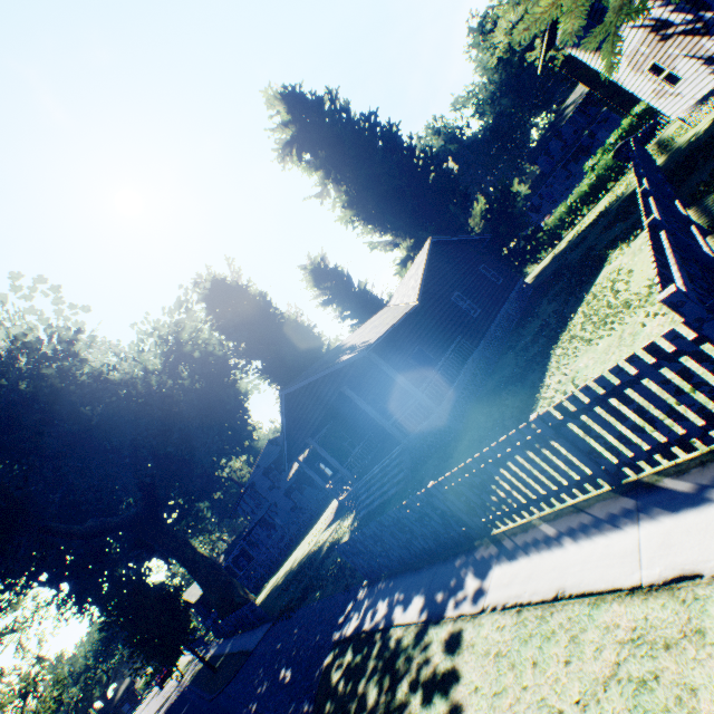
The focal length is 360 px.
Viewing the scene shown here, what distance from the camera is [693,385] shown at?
3.51 meters

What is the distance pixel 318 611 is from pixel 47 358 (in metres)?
24.5

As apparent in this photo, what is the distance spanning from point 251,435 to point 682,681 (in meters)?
31.8

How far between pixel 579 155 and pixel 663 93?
47.1m

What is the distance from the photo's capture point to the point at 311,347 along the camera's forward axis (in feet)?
92.3

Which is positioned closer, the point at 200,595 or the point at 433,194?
the point at 433,194

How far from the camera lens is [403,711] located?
4.66 m

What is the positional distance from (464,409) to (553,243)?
23.8 m

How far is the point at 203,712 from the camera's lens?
51.1 ft

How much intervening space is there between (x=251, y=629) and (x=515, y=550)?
21.1m

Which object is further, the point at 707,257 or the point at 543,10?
the point at 707,257

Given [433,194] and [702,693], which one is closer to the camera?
[702,693]

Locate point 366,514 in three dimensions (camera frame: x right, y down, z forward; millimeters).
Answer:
(421, 7002, 15836)

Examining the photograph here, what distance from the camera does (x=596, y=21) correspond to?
50.4 ft

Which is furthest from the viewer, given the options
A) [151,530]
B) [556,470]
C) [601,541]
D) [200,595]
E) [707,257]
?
[200,595]

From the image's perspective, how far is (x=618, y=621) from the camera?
3.14 m

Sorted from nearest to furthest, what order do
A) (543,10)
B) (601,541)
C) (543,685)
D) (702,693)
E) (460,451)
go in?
1. (702,693)
2. (543,10)
3. (543,685)
4. (601,541)
5. (460,451)

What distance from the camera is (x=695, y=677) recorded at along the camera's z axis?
2.44m

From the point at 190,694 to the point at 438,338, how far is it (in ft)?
90.4

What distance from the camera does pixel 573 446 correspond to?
452 centimetres

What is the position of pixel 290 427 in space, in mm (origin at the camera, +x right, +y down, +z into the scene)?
(-3527, 3764, 18969)

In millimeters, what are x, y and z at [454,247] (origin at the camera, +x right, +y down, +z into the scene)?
(6122, -6892, 22391)

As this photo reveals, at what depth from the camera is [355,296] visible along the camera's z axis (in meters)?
34.5
